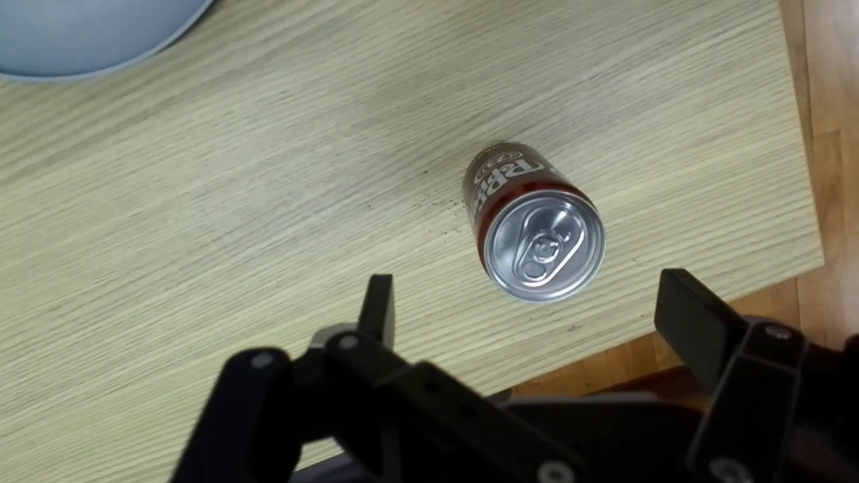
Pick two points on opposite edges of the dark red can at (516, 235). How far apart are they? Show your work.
Actual size ~ 5.3 cm
Edge pixels: (485, 271), (567, 180)
Apparent size = sqrt((567 - 485)**2 + (271 - 180)**2) = 122 px
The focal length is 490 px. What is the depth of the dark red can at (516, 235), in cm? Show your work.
Depth = focal length * actual size / apparent size = 490 * 5.3 / 122 = 21.3 cm
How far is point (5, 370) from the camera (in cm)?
36.3
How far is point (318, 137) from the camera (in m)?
0.305
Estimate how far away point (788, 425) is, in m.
0.083
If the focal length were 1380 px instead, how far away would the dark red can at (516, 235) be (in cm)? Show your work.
Depth = focal length * actual size / apparent size = 1380 * 5.3 / 122 = 60.0 cm
